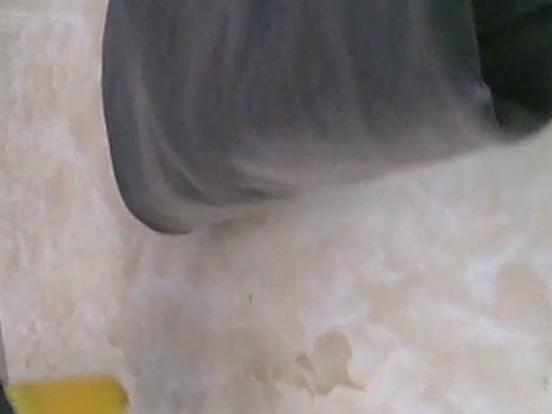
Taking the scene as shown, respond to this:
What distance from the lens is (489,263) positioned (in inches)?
9.90

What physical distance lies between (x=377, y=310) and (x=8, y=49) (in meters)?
0.496

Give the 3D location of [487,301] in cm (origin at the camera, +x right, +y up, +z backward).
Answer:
(7.2, -3.2, -25.3)

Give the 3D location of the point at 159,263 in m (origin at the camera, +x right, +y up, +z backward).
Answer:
(-0.071, -0.035, -0.443)

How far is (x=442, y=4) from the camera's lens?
0.625 ft

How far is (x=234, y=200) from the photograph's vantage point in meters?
0.306

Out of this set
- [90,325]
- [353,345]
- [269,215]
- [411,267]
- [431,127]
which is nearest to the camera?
[431,127]

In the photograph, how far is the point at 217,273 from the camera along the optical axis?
1.281 ft

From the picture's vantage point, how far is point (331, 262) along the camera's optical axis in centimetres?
31.7

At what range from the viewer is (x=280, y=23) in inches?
9.87

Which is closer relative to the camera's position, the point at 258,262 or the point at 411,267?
the point at 411,267

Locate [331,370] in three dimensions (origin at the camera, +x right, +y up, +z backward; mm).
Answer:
(24, -72, -321)

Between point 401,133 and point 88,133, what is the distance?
355 mm

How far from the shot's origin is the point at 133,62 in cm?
34.5

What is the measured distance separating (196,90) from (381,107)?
108mm

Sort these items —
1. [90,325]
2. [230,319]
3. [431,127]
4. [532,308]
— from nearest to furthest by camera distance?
[431,127] → [532,308] → [230,319] → [90,325]

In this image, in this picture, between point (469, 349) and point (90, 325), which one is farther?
point (90, 325)

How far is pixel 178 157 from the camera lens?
1.021ft

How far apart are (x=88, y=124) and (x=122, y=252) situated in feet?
0.328

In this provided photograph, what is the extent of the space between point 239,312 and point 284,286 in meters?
0.043

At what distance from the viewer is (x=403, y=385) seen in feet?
0.938

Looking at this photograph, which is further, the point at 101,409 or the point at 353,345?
the point at 353,345
